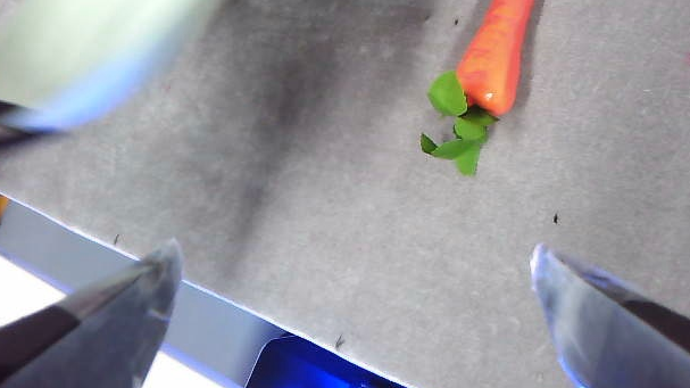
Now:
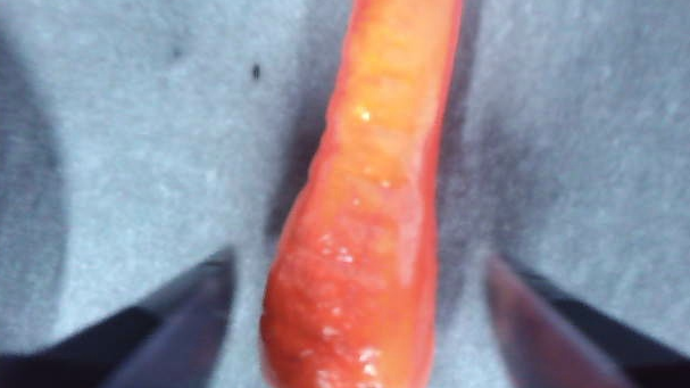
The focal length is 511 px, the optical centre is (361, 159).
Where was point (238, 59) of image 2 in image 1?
[450, 18]
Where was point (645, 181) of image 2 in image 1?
[605, 52]
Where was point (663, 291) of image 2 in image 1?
[612, 90]
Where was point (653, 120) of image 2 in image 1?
[609, 32]
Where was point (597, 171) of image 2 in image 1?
[587, 50]
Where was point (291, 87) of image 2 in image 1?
[469, 26]
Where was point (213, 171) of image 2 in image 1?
[435, 54]
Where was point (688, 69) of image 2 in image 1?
[623, 15]
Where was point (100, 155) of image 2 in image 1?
[392, 51]
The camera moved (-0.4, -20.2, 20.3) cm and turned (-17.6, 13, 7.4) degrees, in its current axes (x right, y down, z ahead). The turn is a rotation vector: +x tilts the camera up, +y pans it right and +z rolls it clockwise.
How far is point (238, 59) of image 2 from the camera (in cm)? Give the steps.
Same point in image 1: (450, 18)
Lens distortion: small
With the camera's turn undone = (450, 18) rotated by (17.6, -13, -7.4) degrees = (304, -175)
Shift in y = -175 - 59 = -234 px
Pixels from centre = -175 - 159 = -334 px
Depth = (focal length × move down - pixels from centre × move ahead) / shift = (511 × (-20.2) - (-334) × 20.3) / (-234) = (-10322.2 - (-6780.2)) / (-234) = -3542 / (-234) = 15.1 cm
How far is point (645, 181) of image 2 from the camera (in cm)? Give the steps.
Same point in image 1: (605, 52)
Lens distortion: small
With the camera's turn undone = (605, 52) rotated by (17.6, -13, -7.4) degrees = (469, -139)
Shift in y = -139 - 181 = -320 px
Pixels from centre = -139 - 159 = -298 px
Depth = (focal length × move down - pixels from centre × move ahead) / shift = (511 × (-20.2) - (-298) × 20.3) / (-320) = (-10322.2 - (-6049.4)) / (-320) = -4272.8 / (-320) = 13.4 cm
